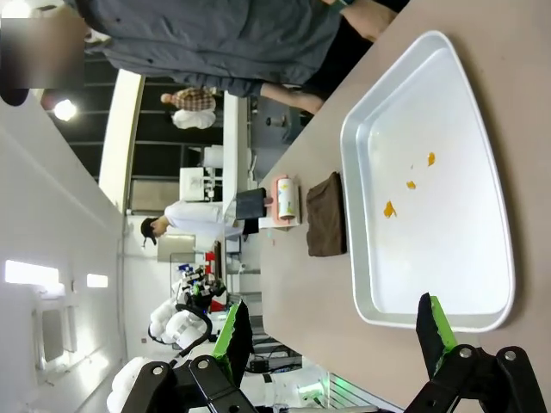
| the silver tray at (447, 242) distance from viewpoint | 0.3 m |
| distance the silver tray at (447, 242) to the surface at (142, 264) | 6.4 m |
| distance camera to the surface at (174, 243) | 6.2 m |
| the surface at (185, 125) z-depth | 5.7 m |
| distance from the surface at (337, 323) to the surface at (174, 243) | 6.0 m |
